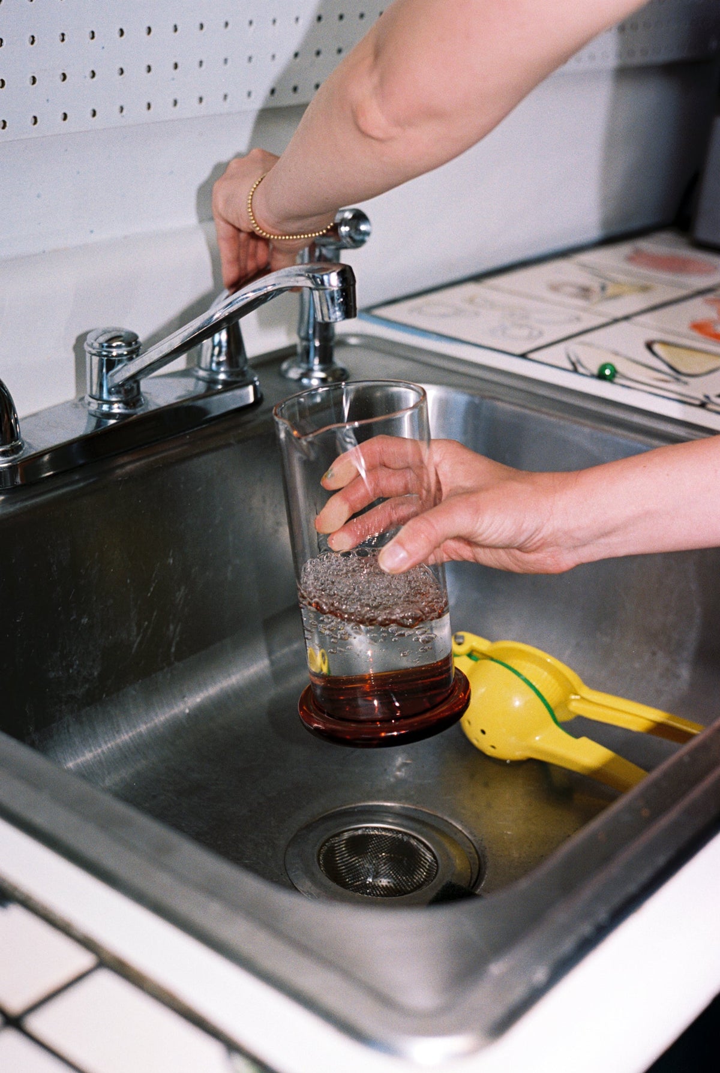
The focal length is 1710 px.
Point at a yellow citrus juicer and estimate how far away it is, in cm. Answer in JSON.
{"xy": [545, 704], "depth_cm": 111.9}
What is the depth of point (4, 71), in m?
1.084
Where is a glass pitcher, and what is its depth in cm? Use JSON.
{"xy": [351, 587], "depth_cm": 96.0}
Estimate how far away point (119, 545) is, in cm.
112.3
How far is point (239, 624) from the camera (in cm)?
123.1
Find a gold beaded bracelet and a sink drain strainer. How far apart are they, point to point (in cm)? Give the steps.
Gold beaded bracelet: pixel (267, 233), depth ≈ 111.9 cm
Sink drain strainer: pixel (382, 856), depth ≈ 107.2 cm
Gap in the image plane ≈ 40.6 cm
Depth gap = 111.9 − 107.2 = 4.7 cm
Total distance = √(gap in the image plane² + depth gap²) = √(40.6² + 4.7²) = 40.9 cm
